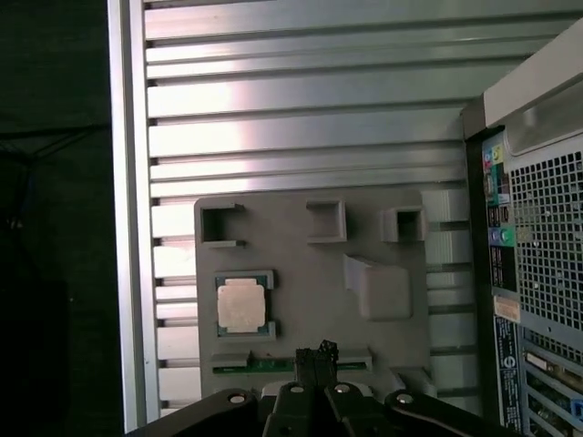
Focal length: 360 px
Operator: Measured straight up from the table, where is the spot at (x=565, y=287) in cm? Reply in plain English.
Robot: The spot at (x=565, y=287) is 11.0 cm above the table.
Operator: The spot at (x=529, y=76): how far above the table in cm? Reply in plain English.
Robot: Measured up from the table, the spot at (x=529, y=76) is at 11.3 cm.
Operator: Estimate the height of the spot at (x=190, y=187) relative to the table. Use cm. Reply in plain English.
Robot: Measured up from the table, the spot at (x=190, y=187) is at 0.0 cm.
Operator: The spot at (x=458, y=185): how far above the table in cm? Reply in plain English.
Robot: The spot at (x=458, y=185) is 0.0 cm above the table.
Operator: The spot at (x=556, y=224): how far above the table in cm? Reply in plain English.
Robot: Measured up from the table, the spot at (x=556, y=224) is at 10.5 cm.
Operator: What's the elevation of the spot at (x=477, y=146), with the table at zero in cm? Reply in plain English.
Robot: The spot at (x=477, y=146) is 1.9 cm above the table.
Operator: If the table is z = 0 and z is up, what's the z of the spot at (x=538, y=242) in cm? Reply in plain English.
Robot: Relative to the table, the height of the spot at (x=538, y=242) is 8.6 cm.
